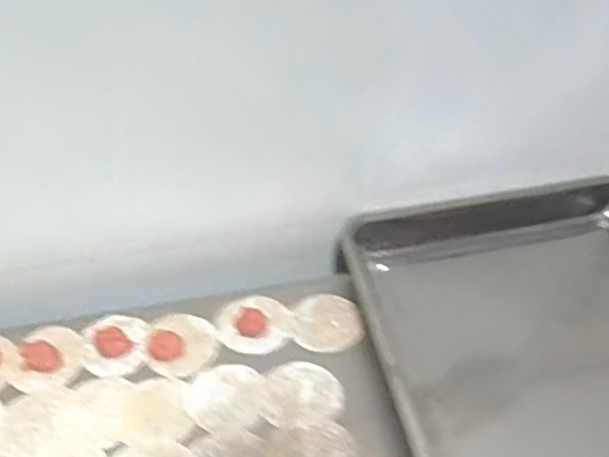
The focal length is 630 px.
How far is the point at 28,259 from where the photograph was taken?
77.5 centimetres

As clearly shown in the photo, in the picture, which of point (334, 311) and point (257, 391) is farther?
point (334, 311)

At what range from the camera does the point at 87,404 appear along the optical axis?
0.63 metres

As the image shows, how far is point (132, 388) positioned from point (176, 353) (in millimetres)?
55

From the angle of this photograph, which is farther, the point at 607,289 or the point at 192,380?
the point at 607,289

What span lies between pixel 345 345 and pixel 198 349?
6.20 inches

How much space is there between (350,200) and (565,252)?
0.888 ft

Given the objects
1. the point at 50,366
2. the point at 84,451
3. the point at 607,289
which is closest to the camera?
the point at 84,451

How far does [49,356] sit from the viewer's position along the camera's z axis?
0.67 m

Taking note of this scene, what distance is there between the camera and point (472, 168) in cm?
74.8

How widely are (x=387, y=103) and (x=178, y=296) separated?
34.0 centimetres

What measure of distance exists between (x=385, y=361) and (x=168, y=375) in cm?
22.4

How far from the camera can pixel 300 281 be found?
2.558 feet

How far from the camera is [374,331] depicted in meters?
0.65

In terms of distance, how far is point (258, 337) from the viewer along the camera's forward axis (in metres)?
0.68

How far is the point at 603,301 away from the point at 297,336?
38.2cm

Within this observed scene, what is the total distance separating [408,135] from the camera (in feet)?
2.35

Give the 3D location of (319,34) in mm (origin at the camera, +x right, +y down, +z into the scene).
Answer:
(16, -207, 675)

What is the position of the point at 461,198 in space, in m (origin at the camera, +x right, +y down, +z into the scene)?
(0.188, -0.036, 0.751)

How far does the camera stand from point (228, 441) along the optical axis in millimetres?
596

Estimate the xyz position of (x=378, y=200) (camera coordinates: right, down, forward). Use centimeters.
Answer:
(8.8, -3.4, 75.0)

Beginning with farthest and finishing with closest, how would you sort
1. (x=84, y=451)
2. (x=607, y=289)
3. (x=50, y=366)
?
(x=607, y=289), (x=50, y=366), (x=84, y=451)

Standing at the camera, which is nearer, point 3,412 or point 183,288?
point 3,412
